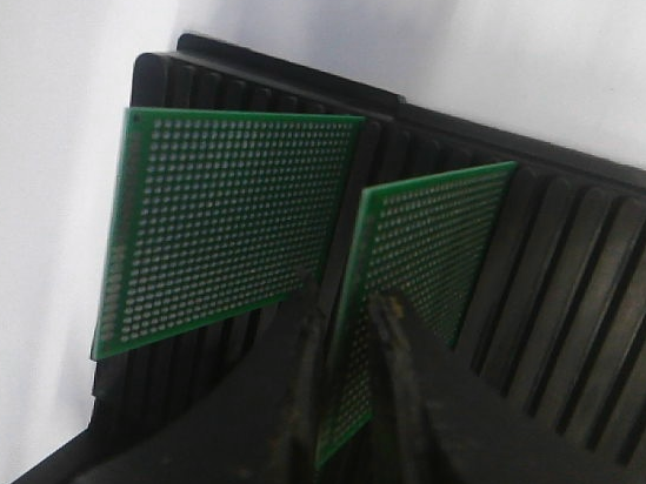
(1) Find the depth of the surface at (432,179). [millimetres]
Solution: 123 mm
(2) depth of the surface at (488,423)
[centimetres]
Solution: 7.2 cm
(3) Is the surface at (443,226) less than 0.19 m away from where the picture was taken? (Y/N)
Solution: Y
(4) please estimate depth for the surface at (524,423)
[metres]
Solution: 0.074 m
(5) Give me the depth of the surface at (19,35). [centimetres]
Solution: 25.4 cm
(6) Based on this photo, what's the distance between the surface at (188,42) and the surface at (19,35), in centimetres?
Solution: 8.7 cm
